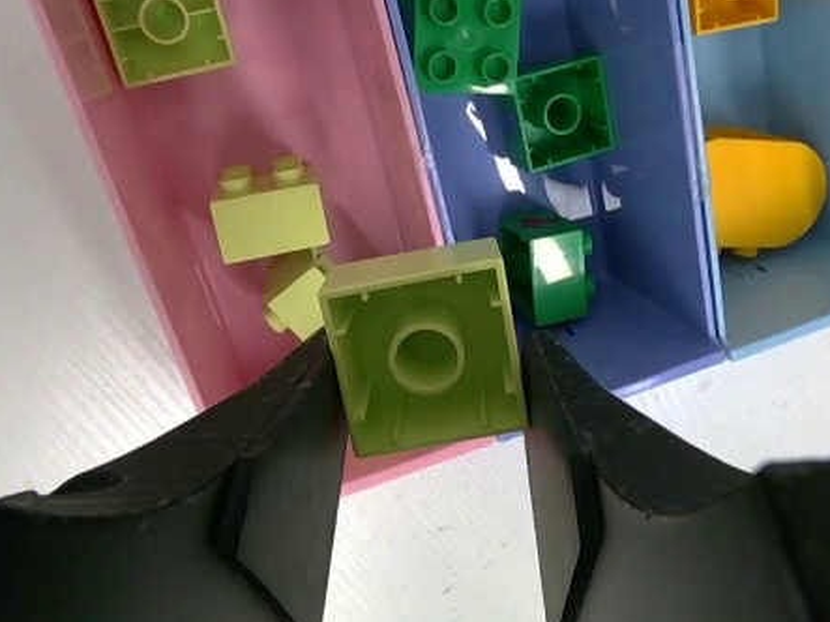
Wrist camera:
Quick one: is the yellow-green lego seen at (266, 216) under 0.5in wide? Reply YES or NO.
NO.
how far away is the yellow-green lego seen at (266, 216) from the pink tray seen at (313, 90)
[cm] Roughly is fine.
5cm.
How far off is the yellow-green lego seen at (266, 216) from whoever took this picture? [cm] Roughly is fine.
21cm.
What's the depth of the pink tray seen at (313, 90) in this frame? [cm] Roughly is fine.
24cm.
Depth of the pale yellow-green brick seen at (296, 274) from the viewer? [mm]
224mm.
